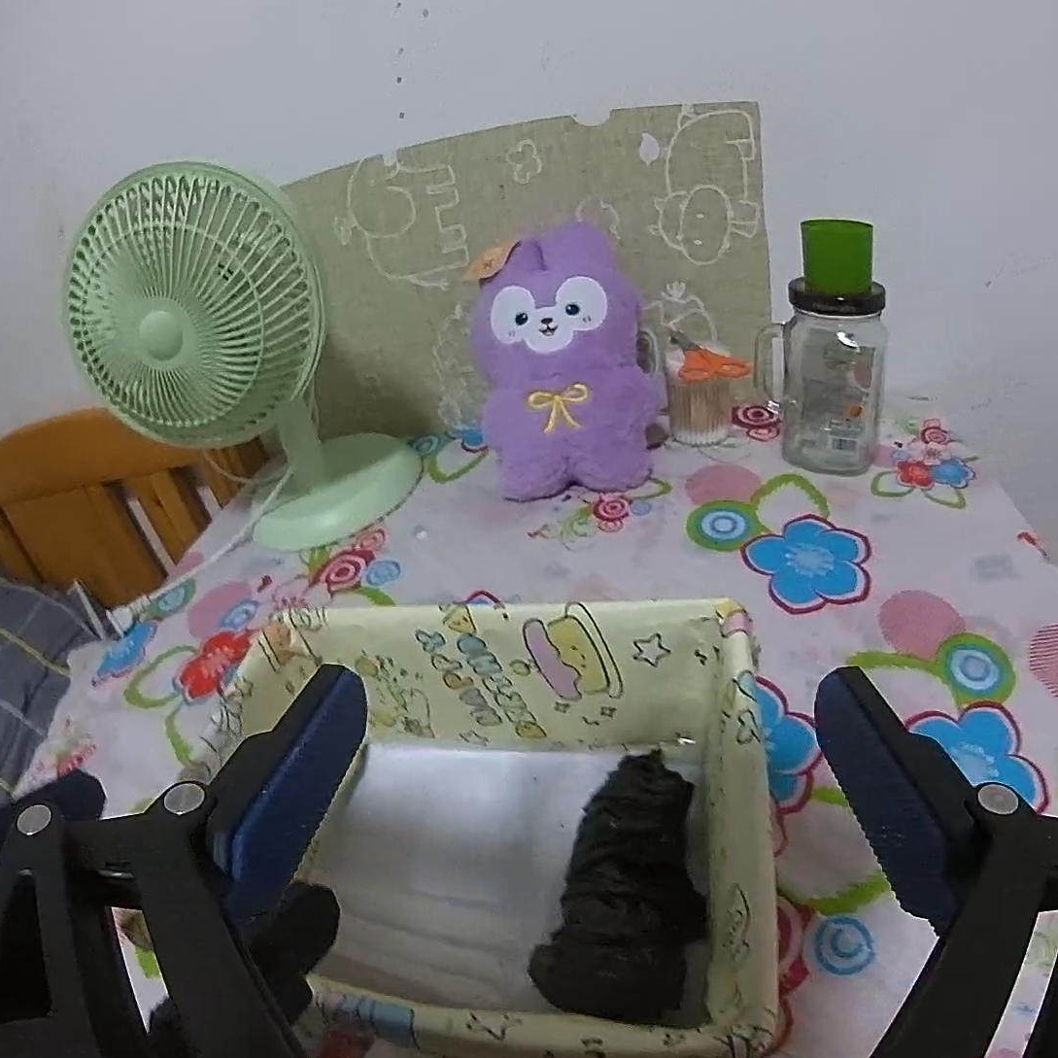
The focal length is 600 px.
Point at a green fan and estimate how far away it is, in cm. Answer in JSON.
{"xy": [191, 274], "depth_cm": 29.3}
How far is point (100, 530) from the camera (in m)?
0.679
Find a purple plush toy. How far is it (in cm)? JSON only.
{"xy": [553, 331], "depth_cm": 42.8}
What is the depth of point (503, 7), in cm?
36.2
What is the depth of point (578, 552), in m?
0.402
